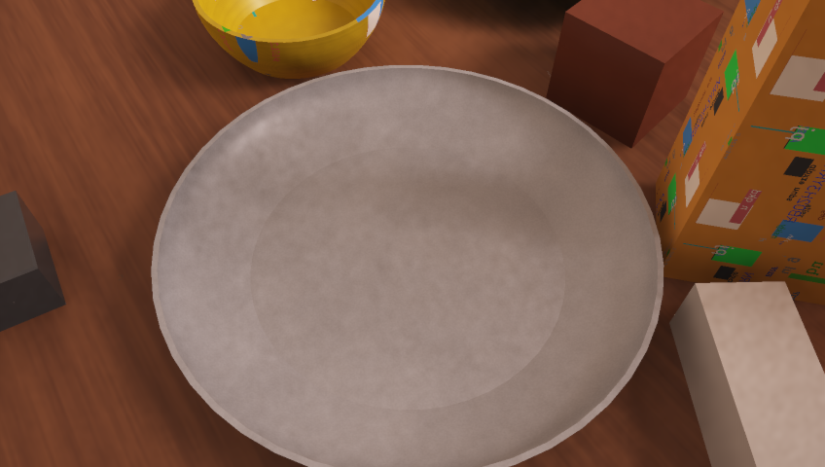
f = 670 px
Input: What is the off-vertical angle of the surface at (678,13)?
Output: 90°.
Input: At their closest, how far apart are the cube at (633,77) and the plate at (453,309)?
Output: 25 mm.
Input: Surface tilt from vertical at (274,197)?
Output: 68°.
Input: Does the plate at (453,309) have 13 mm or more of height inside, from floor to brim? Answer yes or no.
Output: Yes.
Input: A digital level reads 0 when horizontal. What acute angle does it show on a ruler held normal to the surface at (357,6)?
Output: 34°.
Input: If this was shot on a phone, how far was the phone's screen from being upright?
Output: 53°.
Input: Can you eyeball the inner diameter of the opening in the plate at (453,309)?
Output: 186 mm.
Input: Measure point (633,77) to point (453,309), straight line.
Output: 130 mm.
